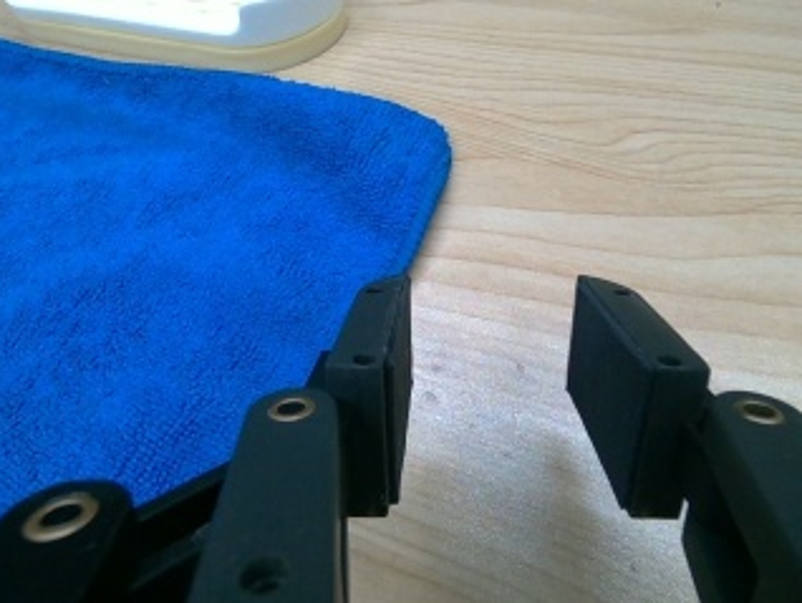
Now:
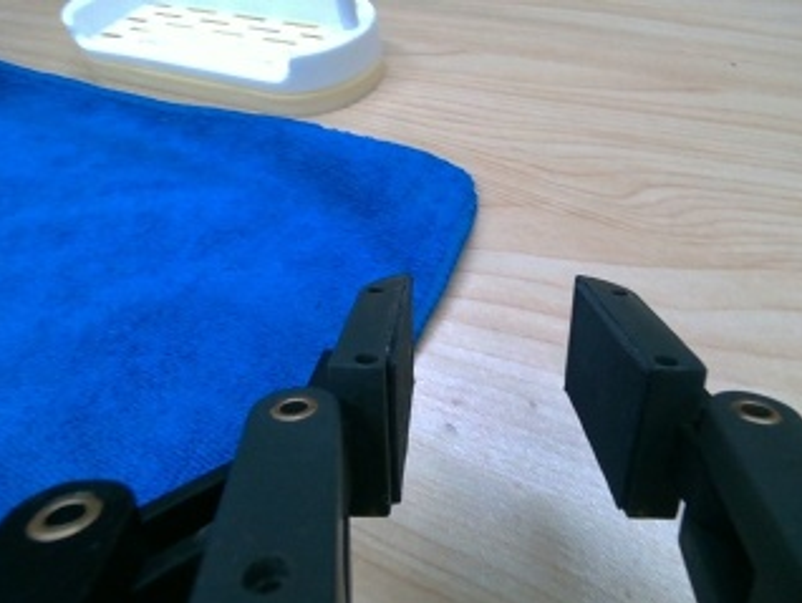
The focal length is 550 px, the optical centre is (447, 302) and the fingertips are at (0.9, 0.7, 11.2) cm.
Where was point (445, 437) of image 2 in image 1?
[424, 407]
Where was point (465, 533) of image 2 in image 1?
[450, 510]
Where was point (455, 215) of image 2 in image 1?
[427, 168]
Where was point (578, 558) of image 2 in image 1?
[576, 531]
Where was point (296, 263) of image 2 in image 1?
[255, 227]
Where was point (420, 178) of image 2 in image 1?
[388, 130]
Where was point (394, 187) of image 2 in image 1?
[360, 140]
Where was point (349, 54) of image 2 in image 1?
[304, 2]
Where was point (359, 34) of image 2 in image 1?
out of view
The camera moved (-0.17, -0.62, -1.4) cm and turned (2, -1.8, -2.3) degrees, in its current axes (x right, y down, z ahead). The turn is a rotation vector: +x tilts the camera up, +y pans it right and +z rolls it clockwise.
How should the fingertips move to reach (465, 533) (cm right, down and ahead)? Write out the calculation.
Same point in image 1: (450, 510)
Lens distortion: small
With the camera's turn undone = (450, 510) rotated by (-2, 1.8, 2.3) degrees = (459, 533)
Shift in x = 459 − 465 = -6 px, too small to triangulate
Depth ≈ 12.7 cm
Right of the camera = (x − centre x) × depth ÷ focal length = (465 − 447) × 12.7 ÷ 550 = 0.4 cm
Down from the camera = (y − centre y) × depth ÷ focal length = (533 − 302) × 12.7 ÷ 550 = 5.3 cm
Offset = (right, down, depth) − fingertips = (0.4, 5.3, 12.7) − (0.9, 0.7, 11.2) = (-0.5, 4.6, 1.5) cm
Between the fingers? no
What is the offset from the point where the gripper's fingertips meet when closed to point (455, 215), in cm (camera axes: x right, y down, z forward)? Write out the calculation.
Same point in image 1: (427, 168)
Lens distortion: small
With the camera's turn undone = (427, 168) rotated by (-2, 1.8, 2.3) degrees = (449, 188)
Shift in y = 188 − 215 = -27 px
Pixels from centre = 188 − 302 = -114 px
Depth = (focal length × move down − pixels from centre × move ahead) ÷ shift = (550 × (-0.62) − (-114) × (-1.4)) ÷ (-27) = (-341 − 159.6) ÷ (-27) = -500.6 ÷ (-27) = 18.5 cm
Right of the camera = (x − centre x) × depth ÷ focal length = (455 − 447) × 18.5 ÷ 550 = 0.3 cm
Down from the camera = (y − centre y) × depth ÷ focal length = (215 − 302) × 18.5 ÷ 550 = -2.9 cm
Offset = (right, down, depth) − fingertips = (0.3, -2.9, 18.5) − (0.9, 0.7, 11.2) = (-0.6, -3.6, 7.3) cm
Between the fingers? no
